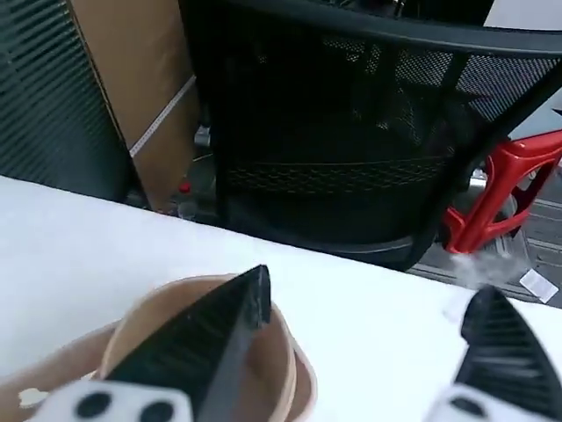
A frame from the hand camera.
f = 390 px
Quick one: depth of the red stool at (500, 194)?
1.155 m.
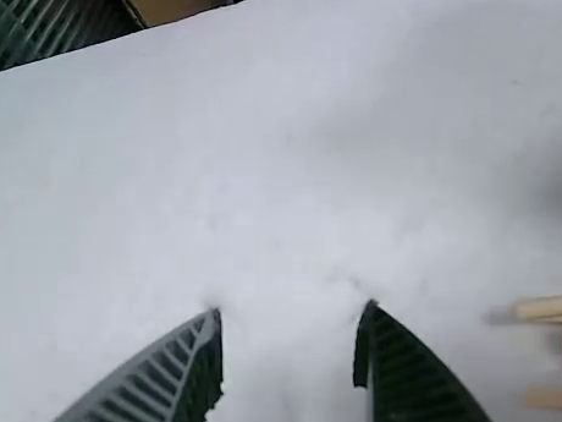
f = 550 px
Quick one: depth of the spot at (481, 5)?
0.298 m.
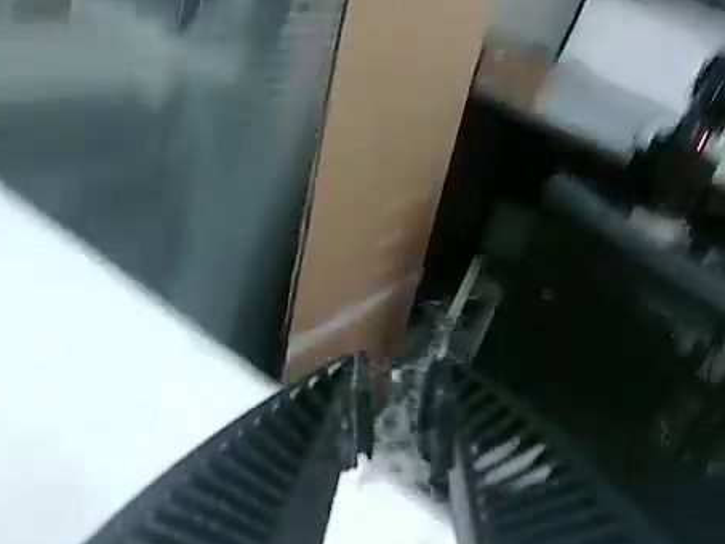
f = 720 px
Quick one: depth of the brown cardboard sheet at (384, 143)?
1.197 m.
